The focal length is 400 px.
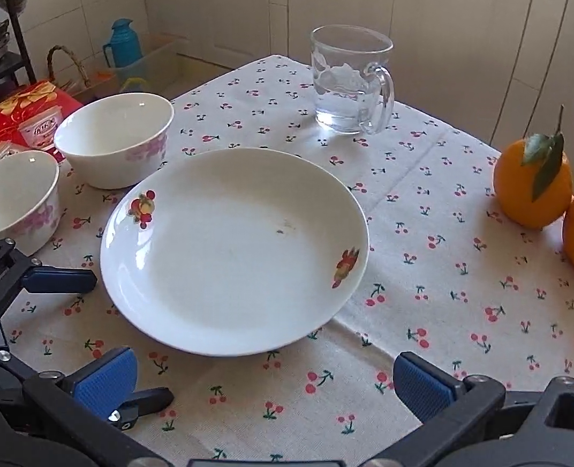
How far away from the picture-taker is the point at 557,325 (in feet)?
0.822

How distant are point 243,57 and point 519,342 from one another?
1476mm

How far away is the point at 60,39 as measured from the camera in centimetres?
135.7

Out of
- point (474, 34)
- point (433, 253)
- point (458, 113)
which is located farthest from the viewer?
point (458, 113)

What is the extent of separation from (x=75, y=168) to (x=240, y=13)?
4.175ft

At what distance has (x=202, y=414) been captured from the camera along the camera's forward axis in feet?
0.682

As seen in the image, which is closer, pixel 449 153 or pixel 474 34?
pixel 449 153

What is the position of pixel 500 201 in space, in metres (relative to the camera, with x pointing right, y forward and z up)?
(0.194, 0.325, 0.031)

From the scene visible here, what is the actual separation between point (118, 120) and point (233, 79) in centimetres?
18.1

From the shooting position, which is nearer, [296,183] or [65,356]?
[65,356]

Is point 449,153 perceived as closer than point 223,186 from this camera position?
No

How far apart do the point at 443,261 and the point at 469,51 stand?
877 millimetres

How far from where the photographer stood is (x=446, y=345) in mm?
243

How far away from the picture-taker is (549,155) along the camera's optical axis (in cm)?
26.2

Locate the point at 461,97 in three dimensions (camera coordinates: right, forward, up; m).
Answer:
(0.493, 1.007, 0.387)

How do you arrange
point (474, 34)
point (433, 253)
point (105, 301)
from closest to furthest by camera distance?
point (105, 301) < point (433, 253) < point (474, 34)

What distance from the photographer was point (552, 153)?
260 millimetres

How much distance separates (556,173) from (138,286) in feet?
1.064

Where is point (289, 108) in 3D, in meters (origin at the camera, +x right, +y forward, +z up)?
(0.004, 0.433, 0.141)

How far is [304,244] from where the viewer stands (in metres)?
0.296

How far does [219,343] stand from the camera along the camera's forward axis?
224 millimetres

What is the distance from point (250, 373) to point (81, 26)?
1.765 meters

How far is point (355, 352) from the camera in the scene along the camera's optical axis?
239 mm
